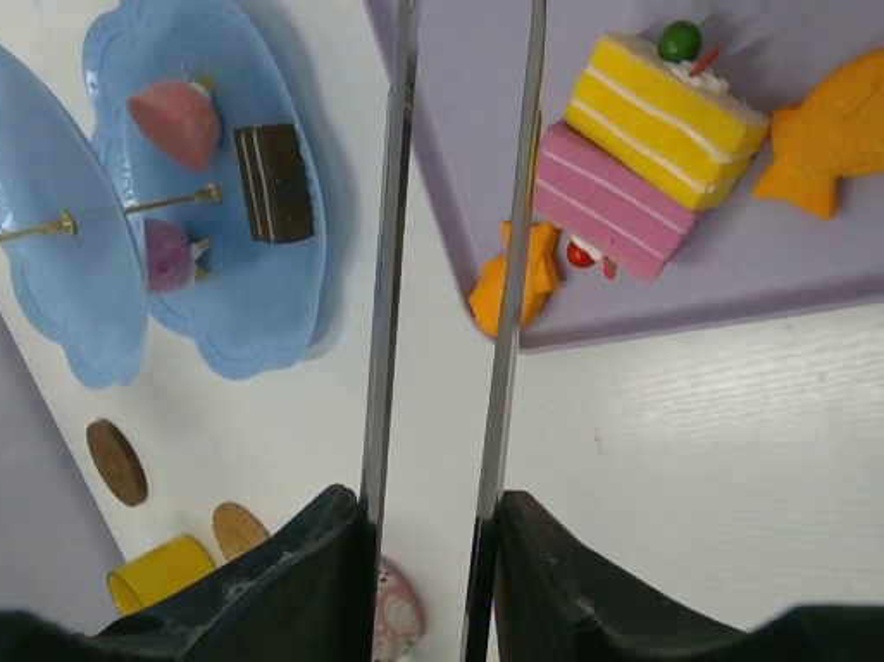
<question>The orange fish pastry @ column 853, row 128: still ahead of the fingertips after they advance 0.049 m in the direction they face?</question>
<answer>yes</answer>
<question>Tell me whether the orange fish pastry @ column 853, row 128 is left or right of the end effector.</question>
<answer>right</answer>
